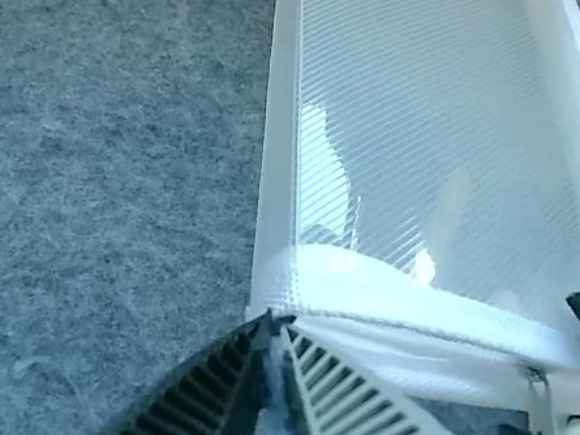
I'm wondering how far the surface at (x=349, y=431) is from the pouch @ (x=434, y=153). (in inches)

5.7

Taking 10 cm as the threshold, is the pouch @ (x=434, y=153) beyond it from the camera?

yes

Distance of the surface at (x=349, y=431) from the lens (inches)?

3.5

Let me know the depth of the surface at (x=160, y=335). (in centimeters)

19.2

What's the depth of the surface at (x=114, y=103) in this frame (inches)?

9.1

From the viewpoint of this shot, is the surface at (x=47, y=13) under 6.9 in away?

no

